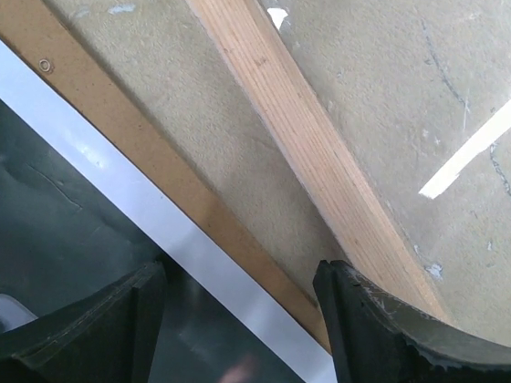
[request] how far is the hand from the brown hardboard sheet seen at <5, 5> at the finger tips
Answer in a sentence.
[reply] Right now, the brown hardboard sheet seen at <5, 5> is 0.12 m from the gripper tips.
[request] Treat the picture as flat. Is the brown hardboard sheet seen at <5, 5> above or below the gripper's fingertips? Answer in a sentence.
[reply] In the picture, the brown hardboard sheet seen at <5, 5> is above the gripper's fingertips.
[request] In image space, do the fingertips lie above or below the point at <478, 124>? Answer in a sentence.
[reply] In the image, the fingertips are below the point at <478, 124>.
